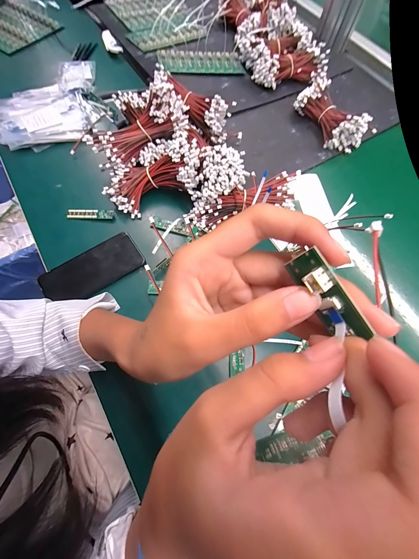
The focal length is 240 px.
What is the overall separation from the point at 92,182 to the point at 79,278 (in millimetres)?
189

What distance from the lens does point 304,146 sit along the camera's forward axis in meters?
0.50

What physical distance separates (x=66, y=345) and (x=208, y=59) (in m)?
0.66

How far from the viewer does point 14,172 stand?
1.452 feet

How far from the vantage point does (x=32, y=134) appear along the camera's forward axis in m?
0.44

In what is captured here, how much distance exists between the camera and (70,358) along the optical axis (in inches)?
9.94

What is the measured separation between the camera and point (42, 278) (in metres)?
0.37

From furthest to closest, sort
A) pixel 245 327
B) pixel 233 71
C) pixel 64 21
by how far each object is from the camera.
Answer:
pixel 64 21
pixel 233 71
pixel 245 327

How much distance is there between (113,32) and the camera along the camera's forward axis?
57.6cm

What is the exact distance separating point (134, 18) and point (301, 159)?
1.819 feet

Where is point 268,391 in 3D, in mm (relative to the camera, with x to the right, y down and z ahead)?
(21, 40, 84)

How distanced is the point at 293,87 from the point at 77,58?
0.51 meters

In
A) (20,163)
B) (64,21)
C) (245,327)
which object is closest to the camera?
(245,327)

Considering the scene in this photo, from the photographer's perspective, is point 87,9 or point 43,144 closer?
point 43,144

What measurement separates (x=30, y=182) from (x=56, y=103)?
17.6 cm

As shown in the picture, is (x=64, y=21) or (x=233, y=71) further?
(x=64, y=21)

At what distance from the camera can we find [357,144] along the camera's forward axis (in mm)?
497

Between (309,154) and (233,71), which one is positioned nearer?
(309,154)

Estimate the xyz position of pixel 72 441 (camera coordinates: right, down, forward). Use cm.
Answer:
(-22.0, 26.1, 38.1)

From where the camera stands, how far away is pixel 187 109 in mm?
435

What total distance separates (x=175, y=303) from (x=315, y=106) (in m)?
0.58

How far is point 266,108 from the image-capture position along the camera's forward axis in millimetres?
523

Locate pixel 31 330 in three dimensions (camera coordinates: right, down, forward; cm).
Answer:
(-18.0, 5.1, 23.9)
